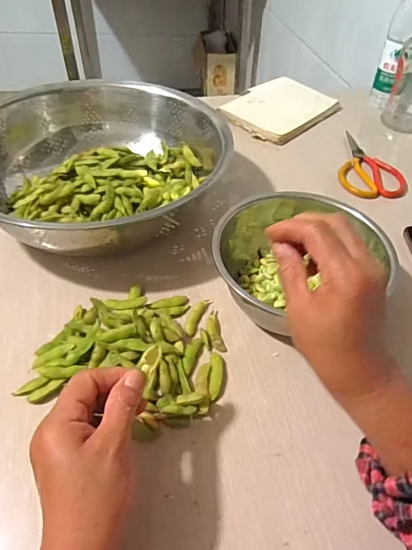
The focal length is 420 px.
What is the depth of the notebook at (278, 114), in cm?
79.9
